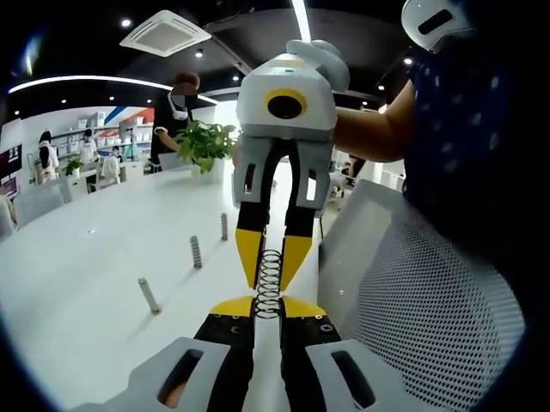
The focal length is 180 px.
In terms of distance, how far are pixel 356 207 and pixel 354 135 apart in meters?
0.139

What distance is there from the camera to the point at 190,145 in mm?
751

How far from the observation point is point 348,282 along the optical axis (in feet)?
0.805

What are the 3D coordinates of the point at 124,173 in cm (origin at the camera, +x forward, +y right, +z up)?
(204.1, -223.4, 58.8)

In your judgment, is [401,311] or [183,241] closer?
[401,311]

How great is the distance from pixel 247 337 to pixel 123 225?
0.521m

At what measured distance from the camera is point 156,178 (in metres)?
1.001

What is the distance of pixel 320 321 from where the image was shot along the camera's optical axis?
0.252ft

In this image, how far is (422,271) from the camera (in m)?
0.132

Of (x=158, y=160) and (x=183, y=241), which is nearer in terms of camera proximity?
(x=183, y=241)

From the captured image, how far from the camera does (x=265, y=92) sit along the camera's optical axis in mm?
97

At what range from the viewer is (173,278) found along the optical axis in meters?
0.246

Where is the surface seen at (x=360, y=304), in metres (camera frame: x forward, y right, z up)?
(0.197, 0.117, -0.121)

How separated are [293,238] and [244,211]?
4.2 centimetres

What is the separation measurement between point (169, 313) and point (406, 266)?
0.968 ft

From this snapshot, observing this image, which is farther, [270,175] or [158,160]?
[158,160]

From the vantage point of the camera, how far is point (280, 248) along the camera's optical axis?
365 mm
